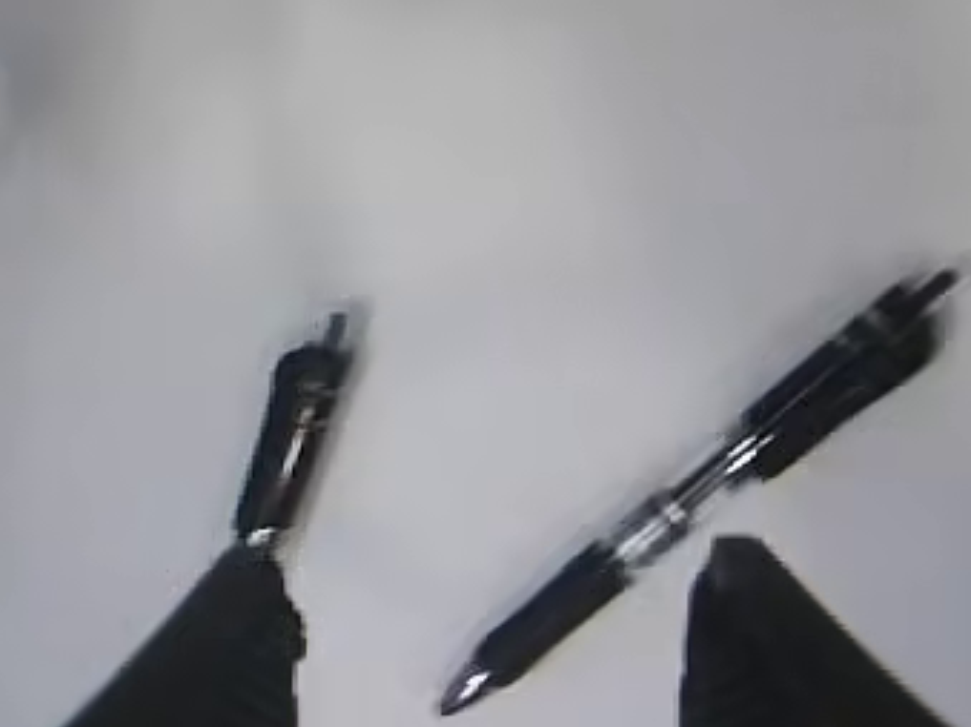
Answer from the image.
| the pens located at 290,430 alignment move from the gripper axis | Left by 1.5 inches; down by 3.4 inches. |
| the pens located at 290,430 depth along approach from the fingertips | 6.9 inches. |
